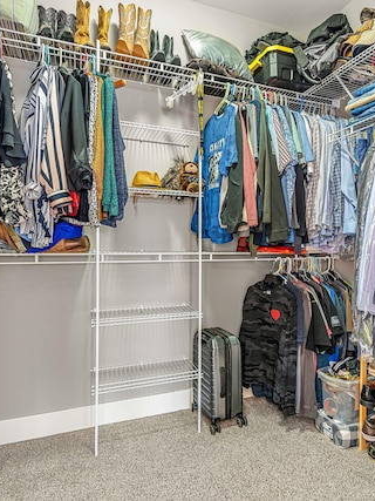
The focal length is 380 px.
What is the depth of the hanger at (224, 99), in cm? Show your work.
Endpoints: (229, 83), (214, 114)
Physical size ≈ 21.6 cm
Size in the image = sqrt((229 - 214)^2 + (114 - 83)^2) = 34 px
Distance from the camera = focal length * physical size / size in the image = 380 * 21.6 / 34 = 241.4 cm
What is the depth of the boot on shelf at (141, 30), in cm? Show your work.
Endpoints: (146, 8), (141, 58)
Physical size ≈ 28.1 cm
Size in the image = sqrt((146 - 141)^2 + (58 - 8)^2) = 50 px
Distance from the camera = focal length * physical size / size in the image = 380 * 28.1 / 50 = 213.6 cm
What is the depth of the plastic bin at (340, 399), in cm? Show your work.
Endpoints: (318, 370), (357, 422)
Physical size ≈ 35.7 cm
Size in the image = sqrt((357 - 318)^2 + (422 - 370)^2) = 65 px
Distance from the camera = focal length * physical size / size in the image = 380 * 35.7 / 65 = 208.7 cm
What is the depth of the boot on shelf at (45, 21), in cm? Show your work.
Endpoints: (47, 7), (46, 37)
Physical size ≈ 15.3 cm
Size in the image = sqrt((47 - 46)^2 + (37 - 7)^2) = 30 px
Distance from the camera = focal length * physical size / size in the image = 380 * 15.3 / 30 = 193.8 cm
